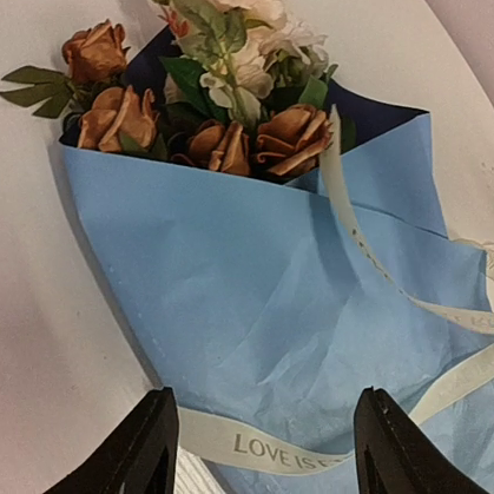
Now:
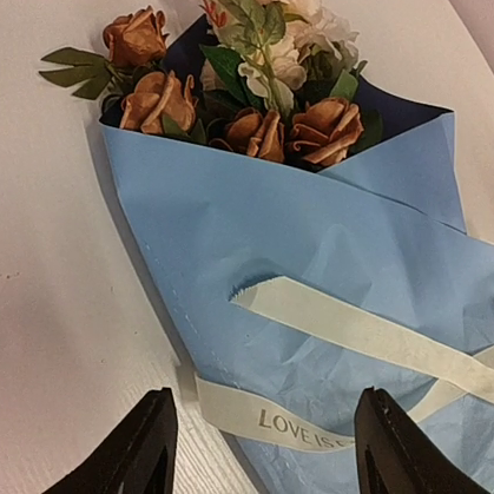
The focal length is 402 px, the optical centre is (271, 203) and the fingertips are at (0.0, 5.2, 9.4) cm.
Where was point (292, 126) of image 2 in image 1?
[257, 137]
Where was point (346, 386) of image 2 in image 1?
[325, 404]
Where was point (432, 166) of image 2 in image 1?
[407, 170]
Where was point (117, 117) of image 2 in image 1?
[75, 136]
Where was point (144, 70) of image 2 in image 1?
[103, 85]
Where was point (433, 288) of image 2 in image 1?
[414, 296]
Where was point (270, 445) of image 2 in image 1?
[248, 470]
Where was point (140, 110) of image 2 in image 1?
[98, 127]
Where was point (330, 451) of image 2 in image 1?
[312, 472]
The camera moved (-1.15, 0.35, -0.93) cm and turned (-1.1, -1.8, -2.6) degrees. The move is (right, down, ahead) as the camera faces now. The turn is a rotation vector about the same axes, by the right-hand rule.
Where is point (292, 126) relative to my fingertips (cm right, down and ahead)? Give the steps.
Match in image 1: (257, 137)
Lens distortion: too large to triangulate
Estimated depth: about 23.5 cm
Right of the camera = (x - centre x) * depth / focal length = (292 - 271) * 23.5 / 402 = 1.2 cm
Down from the camera = (y - centre y) * depth / focal length = (126 - 203) * 23.5 / 402 = -4.5 cm
From the fingertips = (right, down, depth) - fingertips = (1.2, -4.5, 23.5) - (0.0, 5.2, 9.4) = (1.2, -9.7, 14.1) cm
Between the fingers? no
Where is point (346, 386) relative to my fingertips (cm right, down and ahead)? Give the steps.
Match in image 1: (325, 404)
Lens distortion: too large to triangulate
Estimated depth: about 21.7 cm
Right of the camera: about 4.4 cm
Down from the camera: about 10.7 cm
From the fingertips = (right, down, depth) - fingertips = (4.4, 10.7, 21.7) - (0.0, 5.2, 9.4) = (4.4, 5.5, 12.3) cm
Between the fingers? no
